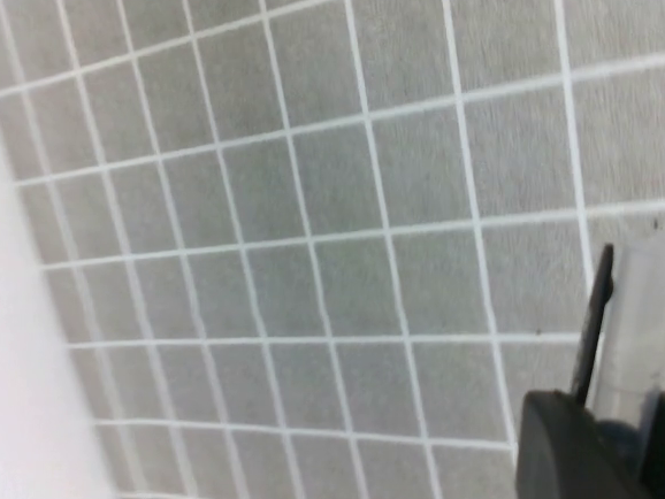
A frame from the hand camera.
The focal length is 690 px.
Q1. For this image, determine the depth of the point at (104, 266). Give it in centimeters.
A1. ~45.2 cm.

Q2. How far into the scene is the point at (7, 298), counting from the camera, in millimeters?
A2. ~467 mm.

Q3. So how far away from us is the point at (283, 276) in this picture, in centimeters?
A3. ~38.1 cm.

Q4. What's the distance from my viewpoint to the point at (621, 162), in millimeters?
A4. ~284 mm.

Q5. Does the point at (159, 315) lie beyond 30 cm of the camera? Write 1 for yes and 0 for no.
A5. 1

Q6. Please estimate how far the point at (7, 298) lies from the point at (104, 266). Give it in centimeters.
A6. ~7.4 cm.

